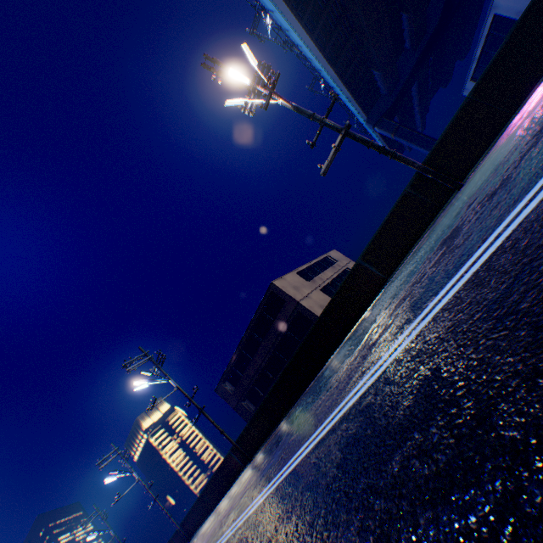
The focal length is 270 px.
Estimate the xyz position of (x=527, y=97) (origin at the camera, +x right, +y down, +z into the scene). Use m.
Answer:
(6.61, -4.51, 7.02)

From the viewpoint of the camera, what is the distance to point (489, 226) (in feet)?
8.09

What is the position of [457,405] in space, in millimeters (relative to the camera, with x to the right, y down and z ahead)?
(771, 553, 1124)

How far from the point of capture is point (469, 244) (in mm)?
2691

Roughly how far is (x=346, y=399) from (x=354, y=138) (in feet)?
27.7

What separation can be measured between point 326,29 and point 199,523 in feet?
127

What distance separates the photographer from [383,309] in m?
5.76

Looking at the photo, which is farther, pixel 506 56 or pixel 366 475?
pixel 506 56

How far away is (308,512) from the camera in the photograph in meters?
1.88

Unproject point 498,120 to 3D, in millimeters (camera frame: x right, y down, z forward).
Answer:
(6247, -4145, 7473)

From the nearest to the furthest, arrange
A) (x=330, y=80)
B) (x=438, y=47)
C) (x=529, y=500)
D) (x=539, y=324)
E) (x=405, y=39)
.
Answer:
(x=529, y=500) → (x=539, y=324) → (x=330, y=80) → (x=405, y=39) → (x=438, y=47)

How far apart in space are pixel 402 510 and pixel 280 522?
1.87 metres

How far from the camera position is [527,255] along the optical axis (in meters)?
1.43

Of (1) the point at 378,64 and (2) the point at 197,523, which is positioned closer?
(2) the point at 197,523

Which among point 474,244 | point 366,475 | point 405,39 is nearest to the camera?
point 366,475

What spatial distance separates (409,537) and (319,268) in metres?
32.0

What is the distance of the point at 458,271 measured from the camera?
7.91ft

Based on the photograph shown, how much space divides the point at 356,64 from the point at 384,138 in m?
31.7

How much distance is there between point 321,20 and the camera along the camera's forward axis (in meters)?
19.9

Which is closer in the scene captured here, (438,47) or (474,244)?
(474,244)

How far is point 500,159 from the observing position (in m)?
4.65

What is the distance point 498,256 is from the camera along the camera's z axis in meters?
1.79

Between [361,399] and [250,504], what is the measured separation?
358 cm
